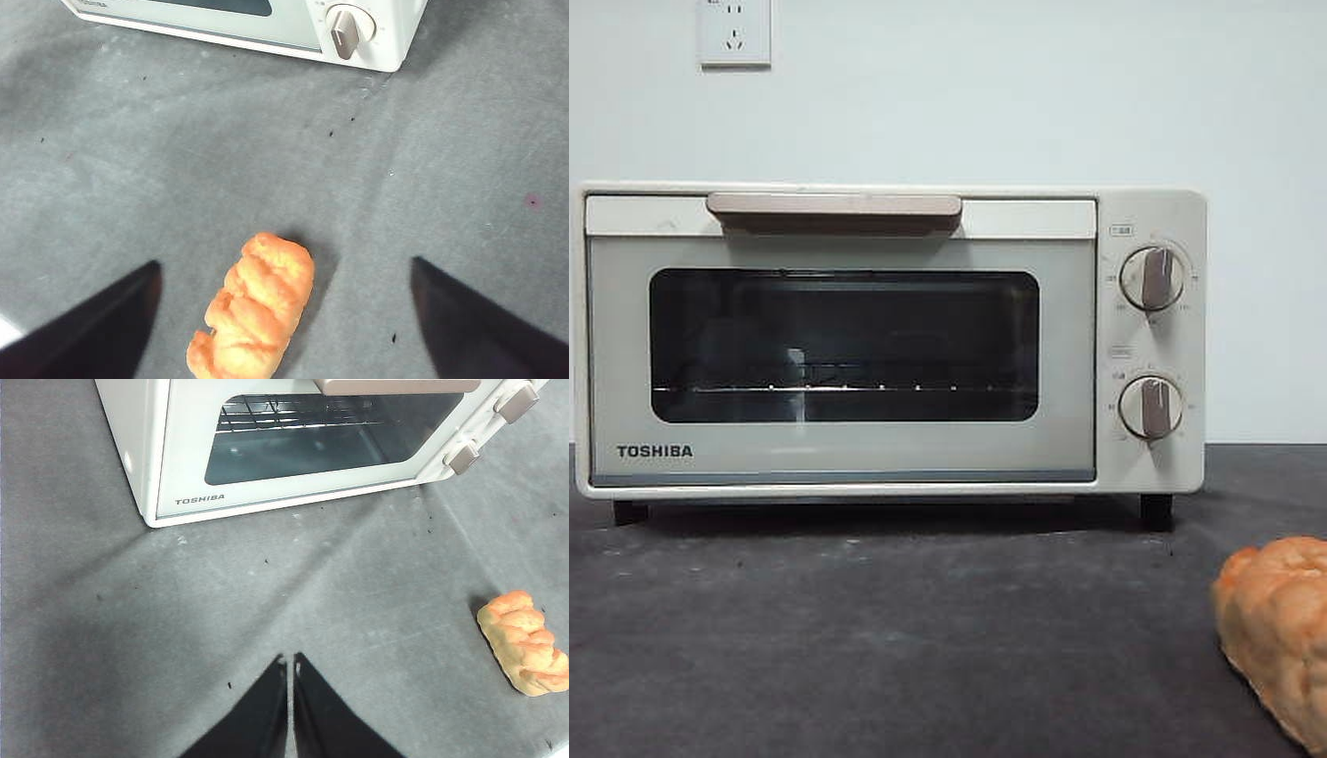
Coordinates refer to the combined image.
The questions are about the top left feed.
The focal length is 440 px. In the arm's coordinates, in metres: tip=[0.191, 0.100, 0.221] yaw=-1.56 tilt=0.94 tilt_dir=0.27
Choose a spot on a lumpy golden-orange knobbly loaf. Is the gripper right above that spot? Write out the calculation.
Lumpy golden-orange knobbly loaf: pixel (253, 328)
Where the gripper would land: (384, 360)
Error right in the picture ≈ -0.075 m
Error up in the picture ≈ 0.016 m
Picture right, in the arm's axes = (cos(yaw), sin(yaw)) = (cos(-1.56), sin(-1.56)) = (0.011, -1.000)
Picture up, in the arm's axes = (-sin(yaw), cos(yaw)) = (1.000, 0.011)
Move = error right · picture right + error up · picture up = -0.075 · (0.011, -1.000) + 0.016 · (1.000, 0.011) = (0.015, 0.075) m
Target = tip + move = (0.191, 0.100) + (0.015, 0.075) = (0.206, 0.175) m
Distance to move = √(0.015² + 0.075²) = 0.076 m
Lined up (within 0.02 m)? 0.076 ≥ 0.02, so no
